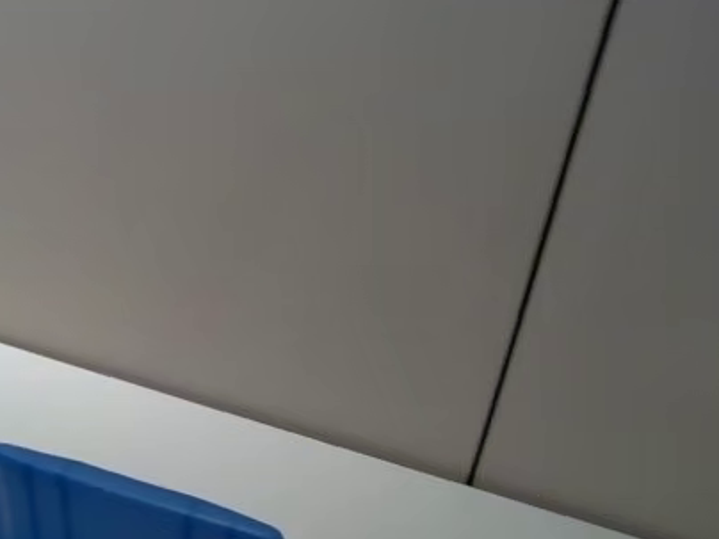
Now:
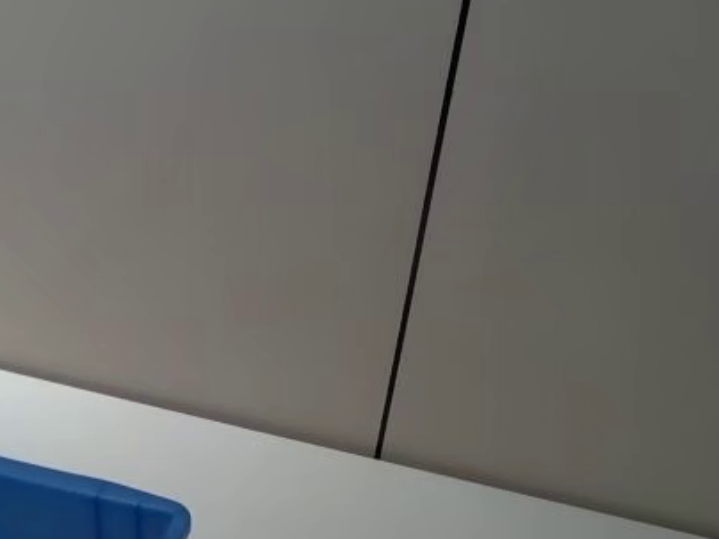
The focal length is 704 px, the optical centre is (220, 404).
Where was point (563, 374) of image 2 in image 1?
[688, 410]
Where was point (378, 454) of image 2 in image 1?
[470, 481]
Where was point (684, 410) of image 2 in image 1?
out of view
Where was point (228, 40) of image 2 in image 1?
[344, 43]
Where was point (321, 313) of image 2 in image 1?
[422, 332]
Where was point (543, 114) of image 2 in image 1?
[691, 129]
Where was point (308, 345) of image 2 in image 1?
[406, 364]
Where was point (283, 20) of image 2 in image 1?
[405, 23]
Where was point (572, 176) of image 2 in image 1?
[718, 197]
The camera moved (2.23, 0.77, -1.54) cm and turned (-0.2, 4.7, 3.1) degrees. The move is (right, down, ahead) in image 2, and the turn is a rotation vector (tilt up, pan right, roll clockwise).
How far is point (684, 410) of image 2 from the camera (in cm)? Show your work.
Same point in image 1: out of view, so can't triangulate
Estimated depth ≈ 43.3 cm
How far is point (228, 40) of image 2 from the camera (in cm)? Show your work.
Same point in image 1: (344, 43)
Lens distortion: small
Corrected for the turn = (344, 43) rotated by (0.2, -4.7, -3.1) degrees = (266, 39)
Parallax in x = 266 − 228 = 38 px
Pixels from centre = 266 − 220 = 46 px
Depth = (focal length × move right − pixels from centre × move ahead) ÷ parallax = (704 × 2.23 − 46 × (-1.54)) ÷ 38 = (1569.92 − (-70.84)) ÷ 38 = 1640.76 ÷ 38 = 43.2 cm
